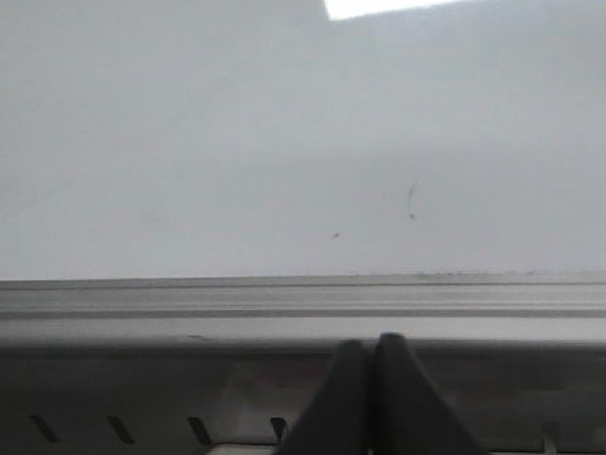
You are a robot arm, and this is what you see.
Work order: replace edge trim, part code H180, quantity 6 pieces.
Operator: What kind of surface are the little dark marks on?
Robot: They are on a smooth, whitish, slightly shiny flat surface.
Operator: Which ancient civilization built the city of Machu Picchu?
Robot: Machu Picchu was built by the Inca.
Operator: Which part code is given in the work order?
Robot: The part code in the work order is H180.
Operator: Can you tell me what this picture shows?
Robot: It shows a close view of a pale, glossy panel with a few small dark marks, a grey metallic-looking strip along its lower edge, and a darker slotted area below, with a blurry dark gripper in front.
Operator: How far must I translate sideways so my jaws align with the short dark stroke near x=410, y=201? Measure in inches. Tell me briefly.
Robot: 0.5 in right or so.
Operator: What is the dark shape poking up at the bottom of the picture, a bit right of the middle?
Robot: It looks like the blurry dark tips of the gripper that the camera is mounted on.
